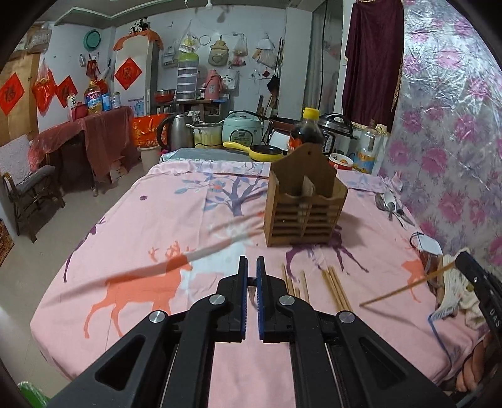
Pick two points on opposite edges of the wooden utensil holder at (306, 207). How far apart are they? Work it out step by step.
Actual size ≈ 20.2 cm
Edge pixels: (302, 243), (311, 143)
Size in pixels = √((311 - 302)² + (243 - 143)²) = 100 px
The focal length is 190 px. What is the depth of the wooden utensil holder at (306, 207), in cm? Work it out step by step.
Distance from the camera = focal length × actual size / size in pixels = 190 × 20.2 / 100 = 38.4 cm
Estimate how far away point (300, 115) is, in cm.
214.6
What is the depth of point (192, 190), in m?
0.54
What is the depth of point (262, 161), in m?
0.80
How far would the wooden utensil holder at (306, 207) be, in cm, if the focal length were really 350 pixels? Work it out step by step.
Distance from the camera = focal length × actual size / size in pixels = 350 × 20.2 / 100 = 70.7 cm
